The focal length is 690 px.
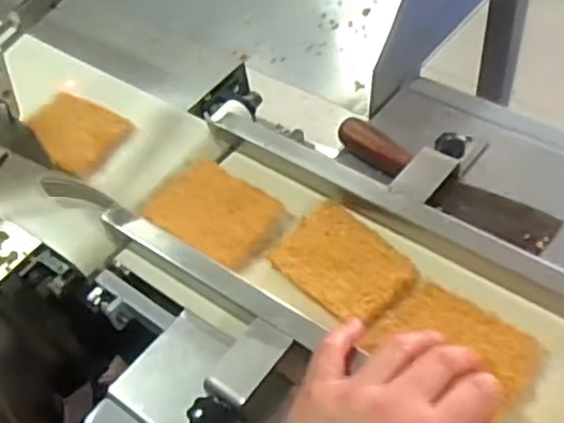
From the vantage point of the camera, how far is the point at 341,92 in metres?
0.616

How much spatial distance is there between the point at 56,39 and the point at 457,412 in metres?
0.517

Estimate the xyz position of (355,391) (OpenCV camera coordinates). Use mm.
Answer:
(38, 93, 355)

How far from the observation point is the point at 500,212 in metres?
0.490

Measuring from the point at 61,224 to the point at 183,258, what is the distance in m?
0.116

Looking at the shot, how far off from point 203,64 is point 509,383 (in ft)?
1.317

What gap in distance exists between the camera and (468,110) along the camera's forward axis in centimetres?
56.8

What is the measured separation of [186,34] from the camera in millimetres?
683

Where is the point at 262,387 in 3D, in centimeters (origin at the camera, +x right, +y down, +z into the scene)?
(-1.2, 10.8, 42.3)

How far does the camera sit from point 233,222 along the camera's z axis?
50.3cm

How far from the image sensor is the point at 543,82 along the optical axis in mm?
1747

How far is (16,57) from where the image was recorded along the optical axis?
623mm

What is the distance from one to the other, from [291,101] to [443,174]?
0.177 metres

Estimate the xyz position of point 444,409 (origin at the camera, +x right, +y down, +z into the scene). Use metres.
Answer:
(0.082, 0.100, 0.345)

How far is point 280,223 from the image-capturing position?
0.503 metres

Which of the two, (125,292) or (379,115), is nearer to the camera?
(125,292)

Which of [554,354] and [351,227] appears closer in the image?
[554,354]

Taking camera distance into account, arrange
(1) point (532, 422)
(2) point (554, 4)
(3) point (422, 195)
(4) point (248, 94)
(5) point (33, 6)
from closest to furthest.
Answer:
(1) point (532, 422)
(3) point (422, 195)
(5) point (33, 6)
(4) point (248, 94)
(2) point (554, 4)

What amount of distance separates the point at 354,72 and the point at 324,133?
0.070 metres

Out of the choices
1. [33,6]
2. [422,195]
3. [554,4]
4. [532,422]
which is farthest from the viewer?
[554,4]

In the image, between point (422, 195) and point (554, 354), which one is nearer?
point (554, 354)

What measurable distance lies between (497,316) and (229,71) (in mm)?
339

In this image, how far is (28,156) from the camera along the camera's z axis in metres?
0.602
